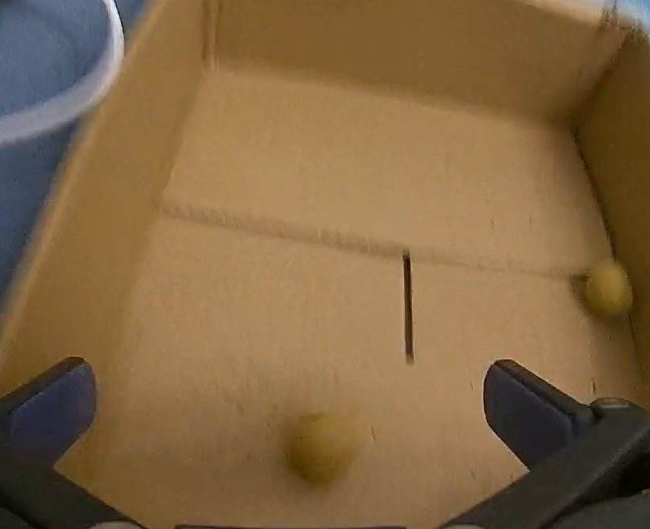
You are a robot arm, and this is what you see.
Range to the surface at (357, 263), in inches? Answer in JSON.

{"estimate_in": 12}

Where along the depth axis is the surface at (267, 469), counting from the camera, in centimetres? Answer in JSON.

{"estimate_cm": 24}

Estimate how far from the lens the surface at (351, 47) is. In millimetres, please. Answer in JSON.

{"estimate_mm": 364}

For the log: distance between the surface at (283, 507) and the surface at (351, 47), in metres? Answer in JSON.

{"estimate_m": 0.27}

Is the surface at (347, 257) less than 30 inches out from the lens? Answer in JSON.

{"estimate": true}

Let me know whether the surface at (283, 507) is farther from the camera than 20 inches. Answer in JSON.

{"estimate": false}

